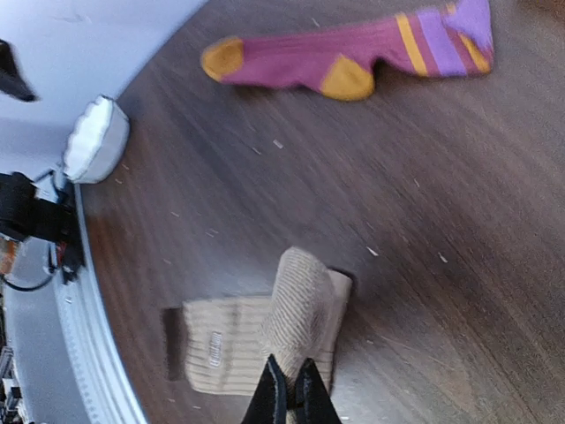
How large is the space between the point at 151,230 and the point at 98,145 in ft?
0.502

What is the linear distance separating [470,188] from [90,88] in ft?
2.025

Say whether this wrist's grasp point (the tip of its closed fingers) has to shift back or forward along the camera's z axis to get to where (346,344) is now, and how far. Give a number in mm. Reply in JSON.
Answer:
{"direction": "forward", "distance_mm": 90}

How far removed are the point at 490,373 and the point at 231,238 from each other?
218 mm

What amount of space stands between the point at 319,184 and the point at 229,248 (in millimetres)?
91

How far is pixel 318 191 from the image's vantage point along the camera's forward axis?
223mm

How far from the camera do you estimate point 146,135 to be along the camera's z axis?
0.361 m

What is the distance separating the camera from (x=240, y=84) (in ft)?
0.982

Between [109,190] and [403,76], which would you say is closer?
[403,76]

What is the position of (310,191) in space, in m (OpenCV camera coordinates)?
(0.018, -0.014, 0.226)

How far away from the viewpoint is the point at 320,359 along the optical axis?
183 millimetres

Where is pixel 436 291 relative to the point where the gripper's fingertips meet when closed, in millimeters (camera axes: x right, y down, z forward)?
(92, -4, 74)

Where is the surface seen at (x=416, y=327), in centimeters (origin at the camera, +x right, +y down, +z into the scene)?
(8.1, 7.3, 16.5)

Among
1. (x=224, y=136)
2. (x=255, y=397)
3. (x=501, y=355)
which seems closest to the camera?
(x=255, y=397)

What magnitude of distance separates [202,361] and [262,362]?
6.2 centimetres

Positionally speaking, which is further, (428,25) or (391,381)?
(428,25)

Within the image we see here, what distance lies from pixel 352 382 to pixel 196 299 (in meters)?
0.149

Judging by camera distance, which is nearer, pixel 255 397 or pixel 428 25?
pixel 255 397

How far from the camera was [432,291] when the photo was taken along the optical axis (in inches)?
6.59

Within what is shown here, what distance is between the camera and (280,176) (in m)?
0.242

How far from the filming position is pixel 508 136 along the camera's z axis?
0.166 meters

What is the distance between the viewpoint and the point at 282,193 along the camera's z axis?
23.7cm

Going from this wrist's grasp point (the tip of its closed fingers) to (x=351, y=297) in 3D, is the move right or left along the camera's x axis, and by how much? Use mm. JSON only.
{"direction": "right", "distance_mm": 41}

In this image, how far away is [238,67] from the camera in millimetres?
290

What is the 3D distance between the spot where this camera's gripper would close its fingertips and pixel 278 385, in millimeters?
20

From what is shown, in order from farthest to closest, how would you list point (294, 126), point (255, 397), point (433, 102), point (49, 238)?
point (49, 238) > point (294, 126) > point (433, 102) > point (255, 397)

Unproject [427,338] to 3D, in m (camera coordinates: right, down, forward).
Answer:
(0.087, 0.079, 0.160)
